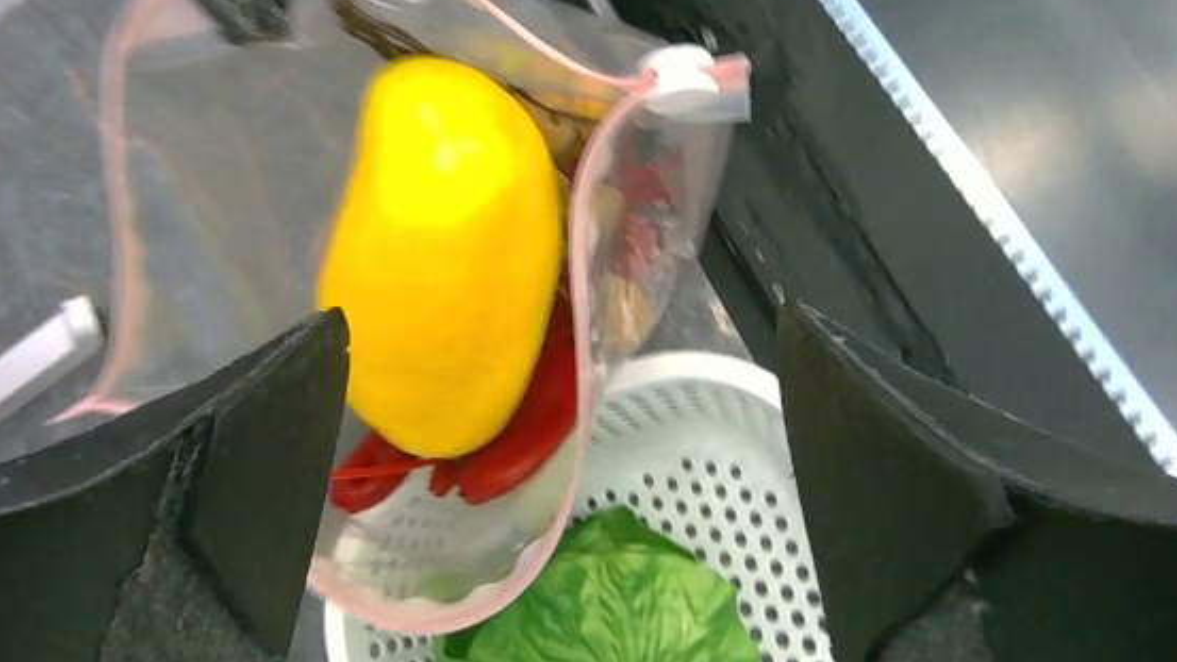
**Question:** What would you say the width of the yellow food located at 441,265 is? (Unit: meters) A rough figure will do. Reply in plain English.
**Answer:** To grasp the yellow food located at 441,265, the gripper must open about 0.06 meters.

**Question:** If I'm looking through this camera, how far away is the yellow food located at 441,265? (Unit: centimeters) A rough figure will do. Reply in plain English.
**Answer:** The yellow food located at 441,265 lies at roughly 21 centimeters from the camera.

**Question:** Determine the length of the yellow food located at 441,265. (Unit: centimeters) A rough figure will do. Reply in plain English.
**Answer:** The overall length of the yellow food located at 441,265 works out to 11 centimeters.

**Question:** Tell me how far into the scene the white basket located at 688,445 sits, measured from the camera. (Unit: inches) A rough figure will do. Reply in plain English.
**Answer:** From the viewpoint of this photo, the white basket located at 688,445 is 17 inches away.

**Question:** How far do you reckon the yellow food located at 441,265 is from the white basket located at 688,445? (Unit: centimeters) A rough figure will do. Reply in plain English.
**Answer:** The real-world distance between the yellow food located at 441,265 and the white basket located at 688,445 is approximately 25 centimeters.

